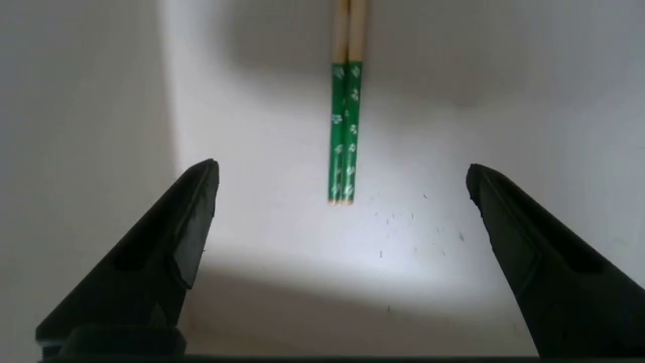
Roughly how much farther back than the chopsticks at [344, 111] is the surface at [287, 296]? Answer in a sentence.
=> The camera's distance to the surface at [287, 296] is greater than its distance to the chopsticks at [344, 111] by 0.059 meters.
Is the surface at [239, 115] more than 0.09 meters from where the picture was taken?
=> yes
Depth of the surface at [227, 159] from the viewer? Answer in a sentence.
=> The image puts the surface at [227, 159] at a depth of 0.192 meters.
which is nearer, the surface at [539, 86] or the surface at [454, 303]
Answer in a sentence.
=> In the comparison between the surface at [539, 86] and the surface at [454, 303], the closer to the camera is the surface at [539, 86].
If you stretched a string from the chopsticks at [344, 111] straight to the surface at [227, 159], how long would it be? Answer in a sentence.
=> As the crow flies, the chopsticks at [344, 111] to the surface at [227, 159] is 0.074 meters.
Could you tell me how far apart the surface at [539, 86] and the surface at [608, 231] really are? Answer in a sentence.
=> The estimated distance from the surface at [608, 231] to the surface at [539, 86] is 0.087 meters.
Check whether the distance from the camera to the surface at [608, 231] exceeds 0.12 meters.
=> yes
